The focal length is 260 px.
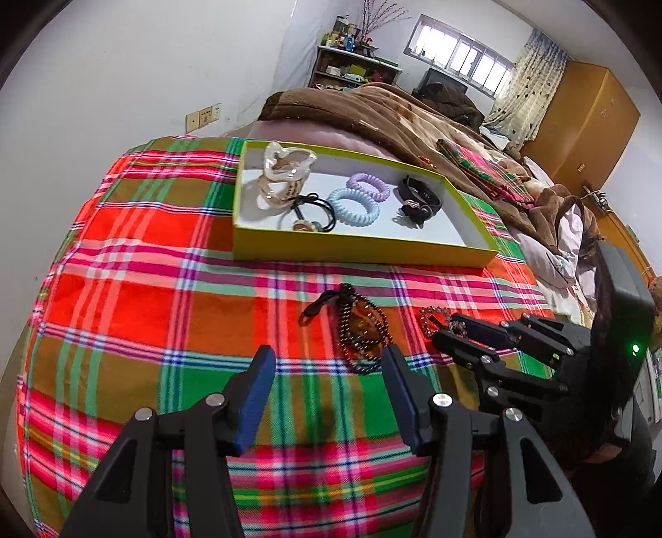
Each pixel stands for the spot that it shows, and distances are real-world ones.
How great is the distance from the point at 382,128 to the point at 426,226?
337 millimetres

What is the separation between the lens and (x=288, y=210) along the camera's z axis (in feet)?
0.747

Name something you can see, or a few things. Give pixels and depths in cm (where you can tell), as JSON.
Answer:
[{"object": "clip", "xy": [430, 317], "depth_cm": 19.8}, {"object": "yellow box", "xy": [364, 248], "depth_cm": 19.7}, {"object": "brown blanket", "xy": [397, 120], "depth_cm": 57.7}, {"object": "dark bead bracelet", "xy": [364, 327]}]

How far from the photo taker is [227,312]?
0.509 ft

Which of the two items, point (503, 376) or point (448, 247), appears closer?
point (503, 376)

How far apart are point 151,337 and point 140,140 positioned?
931 millimetres

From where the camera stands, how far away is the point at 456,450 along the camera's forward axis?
0.052 metres

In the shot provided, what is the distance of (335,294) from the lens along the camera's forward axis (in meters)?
0.181

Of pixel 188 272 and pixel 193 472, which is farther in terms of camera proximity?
pixel 188 272

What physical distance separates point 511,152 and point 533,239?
2.048 metres

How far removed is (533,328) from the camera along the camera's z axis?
15.2cm

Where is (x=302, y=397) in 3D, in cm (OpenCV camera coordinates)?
(-1.4, 6.6, 13.8)

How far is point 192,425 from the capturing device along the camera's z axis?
62 millimetres

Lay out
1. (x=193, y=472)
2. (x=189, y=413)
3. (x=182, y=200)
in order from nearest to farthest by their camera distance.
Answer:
(x=193, y=472) < (x=189, y=413) < (x=182, y=200)

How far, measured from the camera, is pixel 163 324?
135mm

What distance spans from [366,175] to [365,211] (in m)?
0.074

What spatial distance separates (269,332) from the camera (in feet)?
0.515

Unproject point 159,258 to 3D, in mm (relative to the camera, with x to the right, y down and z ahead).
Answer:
(-124, -19, 159)
